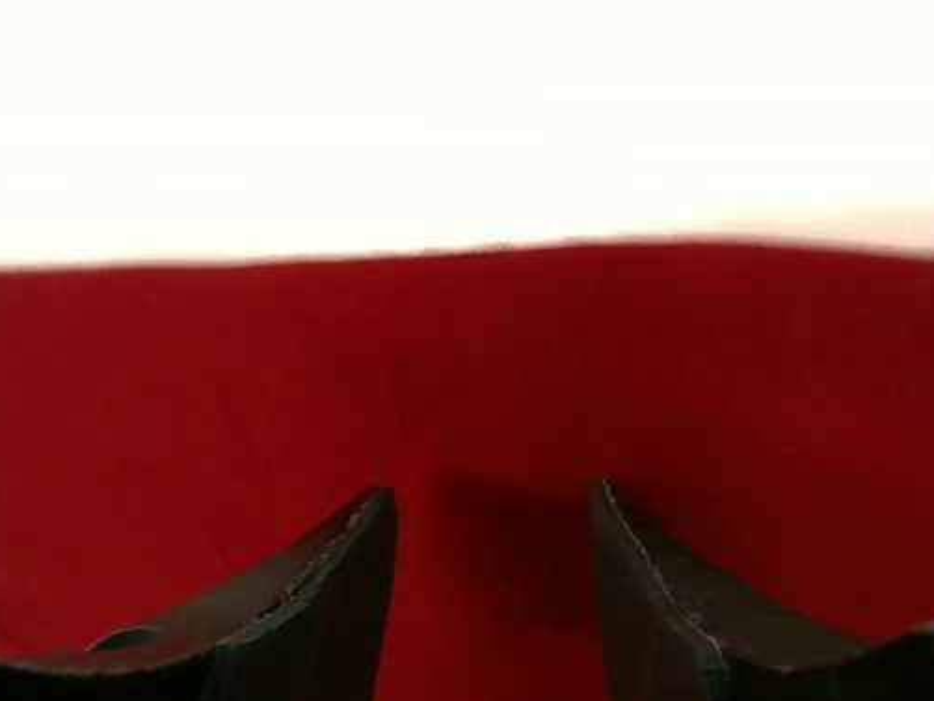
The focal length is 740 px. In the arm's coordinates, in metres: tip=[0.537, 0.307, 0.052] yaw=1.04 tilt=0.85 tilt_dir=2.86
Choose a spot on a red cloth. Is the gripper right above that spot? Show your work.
Red cloth: pixel (875, 434)
Where the gripper would land: (504, 490)
Error right in the image ≈ 0.073 m
Error up in the image ≈ 0.014 m
Image right, in the arm's axes = (cos(yaw), sin(yaw)) = (cos(1.04), sin(1.04)) = (0.506, 0.862)
Image up, in the arm's axes = (-sin(yaw), cos(yaw)) = (-0.862, 0.506)
Move = error right · image right + error up · image up = 0.073 · (0.506, 0.862) + 0.014 · (-0.862, 0.506) = (0.025, 0.070) m
Goal = tip + move = (0.537, 0.307) + (0.025, 0.070) = (0.562, 0.377) m
Distance to move = √(0.025² + 0.070²) = 0.074 m
Lined up (within 0.02 m)? 0.074 ≥ 0.02, so no
